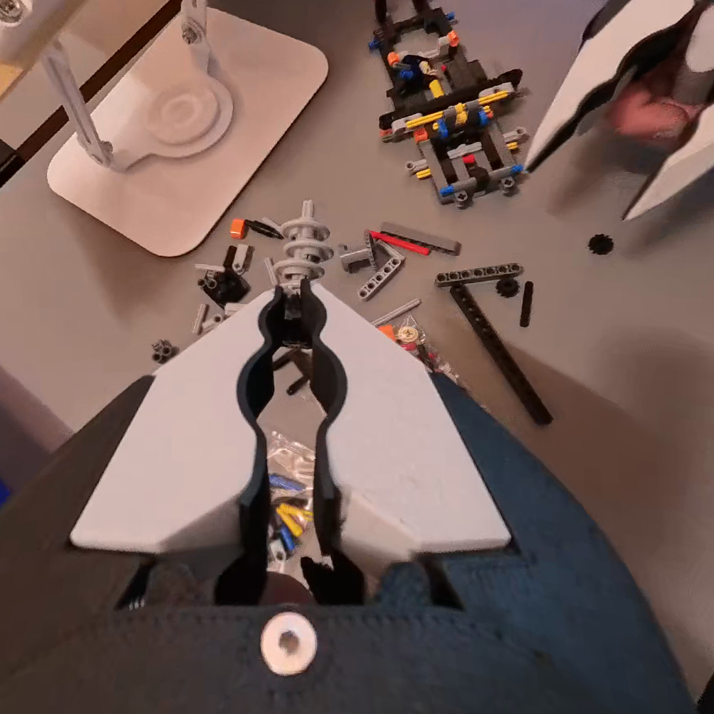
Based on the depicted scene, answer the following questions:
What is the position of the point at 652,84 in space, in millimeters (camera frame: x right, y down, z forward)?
(160, -152, 265)

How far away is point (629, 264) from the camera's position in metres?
0.319

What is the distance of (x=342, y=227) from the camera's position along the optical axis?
329 mm

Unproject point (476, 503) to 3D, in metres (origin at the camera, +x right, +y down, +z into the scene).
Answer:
(0.017, 0.022, 0.073)

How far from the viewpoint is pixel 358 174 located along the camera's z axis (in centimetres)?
34.0

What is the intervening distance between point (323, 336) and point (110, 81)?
42.3 cm

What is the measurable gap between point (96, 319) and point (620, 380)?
35.8 centimetres

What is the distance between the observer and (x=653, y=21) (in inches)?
8.76

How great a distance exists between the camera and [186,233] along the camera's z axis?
12.76 inches

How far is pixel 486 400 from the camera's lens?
0.297 m

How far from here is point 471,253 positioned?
323 mm

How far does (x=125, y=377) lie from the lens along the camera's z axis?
0.981 ft

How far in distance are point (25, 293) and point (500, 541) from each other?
384 mm

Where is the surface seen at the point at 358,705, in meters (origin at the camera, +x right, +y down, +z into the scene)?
(0.000, 0.035, 0.047)

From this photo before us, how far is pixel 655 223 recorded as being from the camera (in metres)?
0.327
